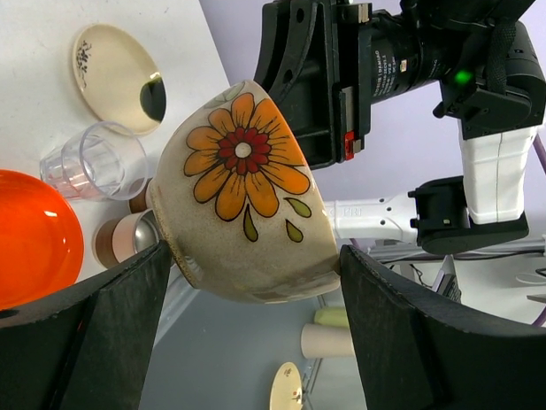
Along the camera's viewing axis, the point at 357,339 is 0.120 m out.
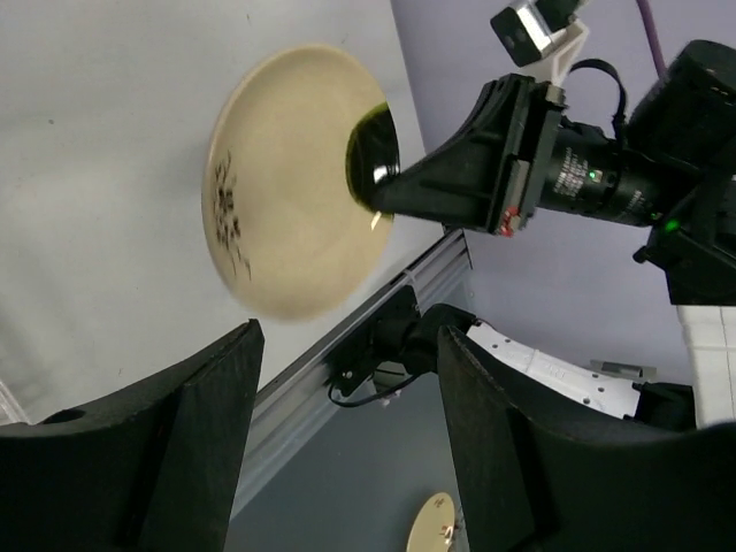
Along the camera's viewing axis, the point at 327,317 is 0.588 m out.
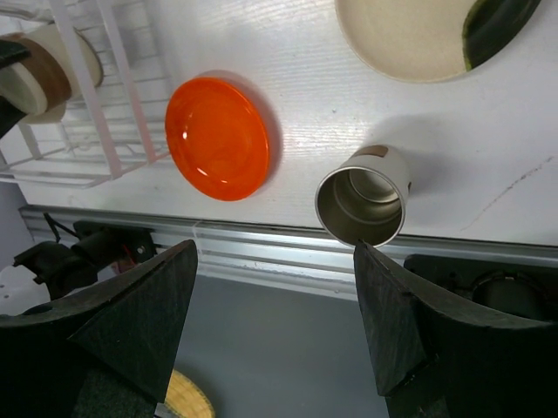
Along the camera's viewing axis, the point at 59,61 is 0.359 m out.
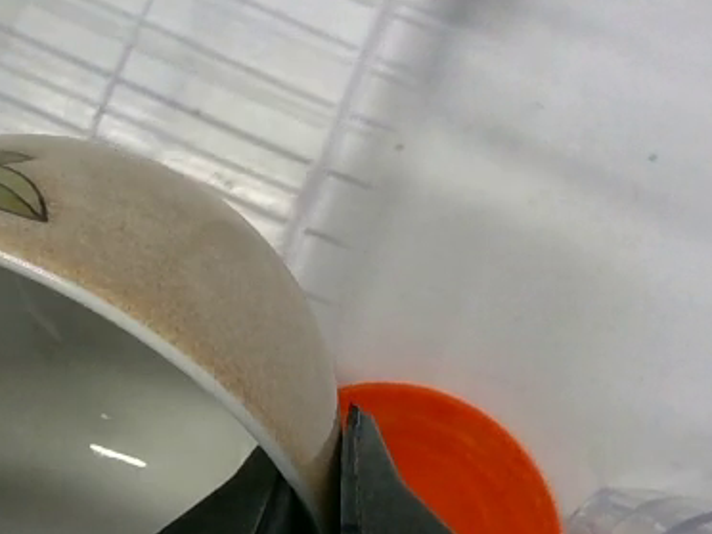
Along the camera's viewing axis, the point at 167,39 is 0.333 m out.
